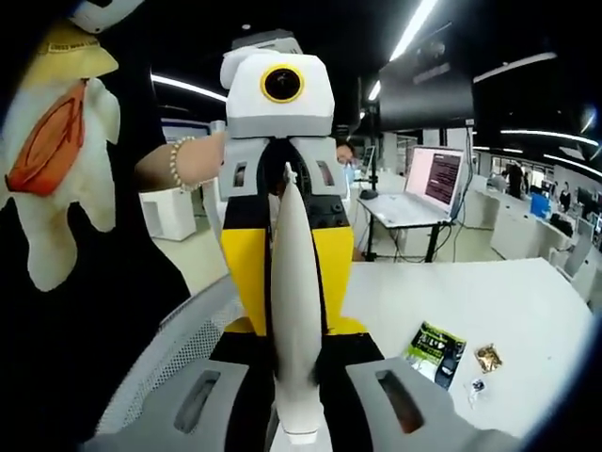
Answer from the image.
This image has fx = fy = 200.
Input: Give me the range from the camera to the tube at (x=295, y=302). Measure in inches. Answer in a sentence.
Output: The estimated depth of the tube at (x=295, y=302) from the camera is 2.7 inches.
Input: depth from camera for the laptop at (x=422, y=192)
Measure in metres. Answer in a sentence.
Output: In camera coordinates, the laptop at (x=422, y=192) has a depth of 0.683 metres.
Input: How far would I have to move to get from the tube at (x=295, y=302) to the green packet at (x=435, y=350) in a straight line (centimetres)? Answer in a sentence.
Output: Measured in 3D, the distance from the tube at (x=295, y=302) to the green packet at (x=435, y=350) is 36.8 centimetres.
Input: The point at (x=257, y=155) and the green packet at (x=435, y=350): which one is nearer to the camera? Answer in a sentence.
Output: Measured from the camera, the closer of the point at (x=257, y=155) and the green packet at (x=435, y=350) is the point at (x=257, y=155).
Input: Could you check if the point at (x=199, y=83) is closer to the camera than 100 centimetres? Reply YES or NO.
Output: NO
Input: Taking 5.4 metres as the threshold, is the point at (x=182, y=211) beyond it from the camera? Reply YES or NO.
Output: NO
